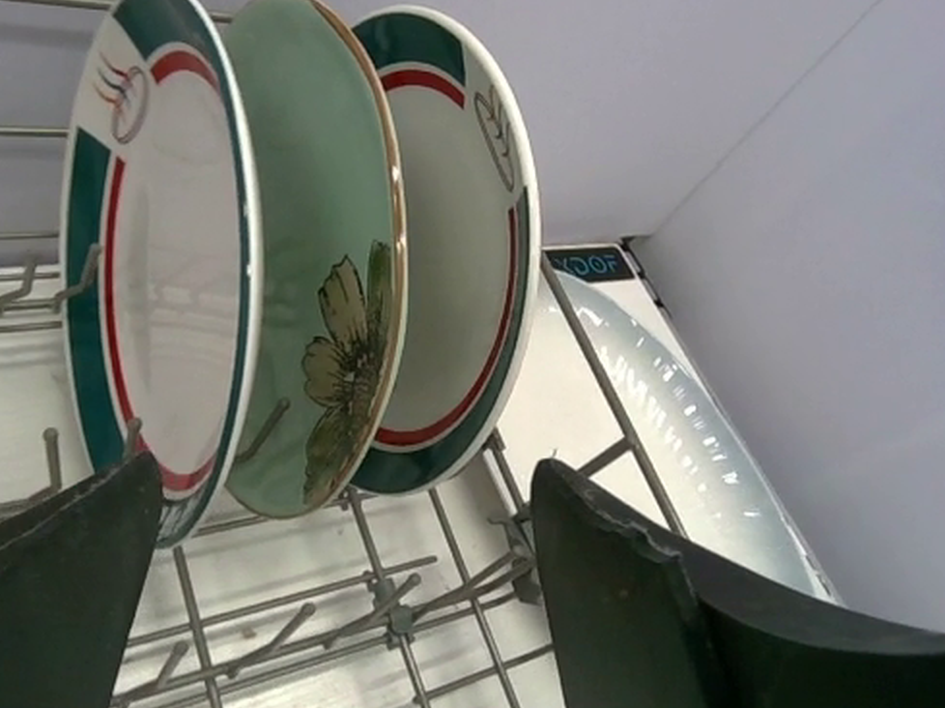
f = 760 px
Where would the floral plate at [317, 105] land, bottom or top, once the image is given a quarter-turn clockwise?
Top
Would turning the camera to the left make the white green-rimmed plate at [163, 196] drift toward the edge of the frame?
No
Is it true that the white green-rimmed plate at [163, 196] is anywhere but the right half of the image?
Yes
